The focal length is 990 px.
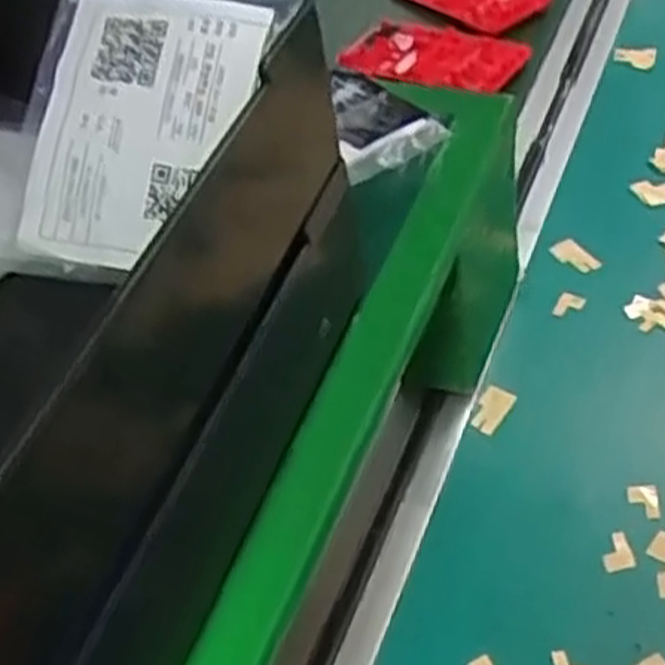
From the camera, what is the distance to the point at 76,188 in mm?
303

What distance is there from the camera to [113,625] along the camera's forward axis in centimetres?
32.7

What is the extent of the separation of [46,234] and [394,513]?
196mm

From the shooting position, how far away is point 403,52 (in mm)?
695

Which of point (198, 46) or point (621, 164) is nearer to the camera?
point (198, 46)

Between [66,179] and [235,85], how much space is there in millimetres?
55

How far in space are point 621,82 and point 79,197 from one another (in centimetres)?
44.9

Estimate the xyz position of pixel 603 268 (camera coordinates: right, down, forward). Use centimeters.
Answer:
(14.5, -3.4, 52.4)

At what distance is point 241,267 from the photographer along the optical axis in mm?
566

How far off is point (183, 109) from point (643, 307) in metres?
0.281

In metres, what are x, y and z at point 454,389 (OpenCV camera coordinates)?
(0.059, 0.028, 0.472)

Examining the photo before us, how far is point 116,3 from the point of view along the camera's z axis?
31.5 cm

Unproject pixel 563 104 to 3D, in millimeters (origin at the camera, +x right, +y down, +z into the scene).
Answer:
(143, -138, 619)

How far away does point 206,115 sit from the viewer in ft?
0.974

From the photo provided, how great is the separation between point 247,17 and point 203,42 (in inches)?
0.57

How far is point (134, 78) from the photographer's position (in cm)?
30.6

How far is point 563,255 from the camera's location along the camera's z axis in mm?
534

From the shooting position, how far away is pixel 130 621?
329 millimetres

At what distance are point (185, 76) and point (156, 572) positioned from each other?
6.14 inches
